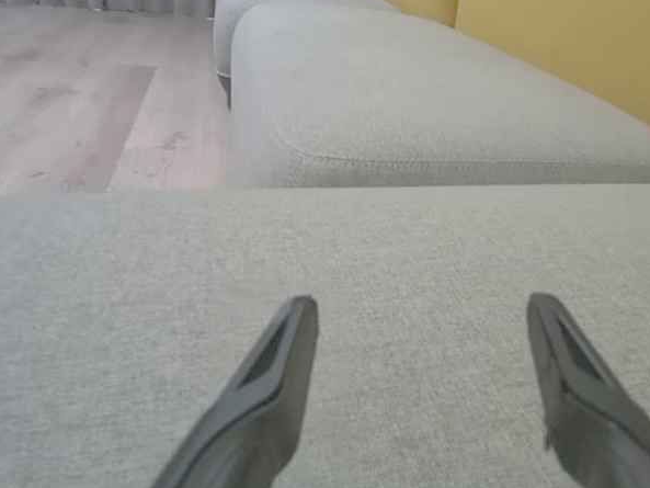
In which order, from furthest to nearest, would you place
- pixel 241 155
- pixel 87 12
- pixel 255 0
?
1. pixel 87 12
2. pixel 255 0
3. pixel 241 155

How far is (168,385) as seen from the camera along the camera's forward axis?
0.593 ft

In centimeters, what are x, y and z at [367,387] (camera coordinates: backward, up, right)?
(-17.8, -4.8, 1.4)

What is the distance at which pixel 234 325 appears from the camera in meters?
0.21

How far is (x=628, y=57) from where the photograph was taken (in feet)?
2.62

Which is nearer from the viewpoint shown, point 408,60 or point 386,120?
point 386,120

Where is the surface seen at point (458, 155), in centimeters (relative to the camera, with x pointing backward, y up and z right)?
(-53.9, 9.2, 13.7)

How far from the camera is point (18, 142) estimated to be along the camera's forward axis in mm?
1395

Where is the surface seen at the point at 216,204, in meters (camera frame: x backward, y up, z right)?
(-0.324, 0.022, -0.061)

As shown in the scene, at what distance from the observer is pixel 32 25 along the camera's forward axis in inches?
104.92

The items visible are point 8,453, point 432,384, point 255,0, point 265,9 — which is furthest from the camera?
point 255,0

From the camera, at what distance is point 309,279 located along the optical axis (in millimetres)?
237

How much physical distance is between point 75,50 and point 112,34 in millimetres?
399

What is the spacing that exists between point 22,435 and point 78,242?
122mm

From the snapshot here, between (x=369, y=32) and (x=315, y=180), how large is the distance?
0.57 metres

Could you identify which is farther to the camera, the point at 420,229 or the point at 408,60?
the point at 408,60

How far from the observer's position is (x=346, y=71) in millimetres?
704

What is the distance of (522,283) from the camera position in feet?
0.77

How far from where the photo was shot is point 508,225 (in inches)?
11.68

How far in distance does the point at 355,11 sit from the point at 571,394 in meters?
1.29

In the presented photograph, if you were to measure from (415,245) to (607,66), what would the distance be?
2.560ft

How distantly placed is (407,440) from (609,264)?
0.528ft

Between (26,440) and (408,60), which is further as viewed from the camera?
(408,60)
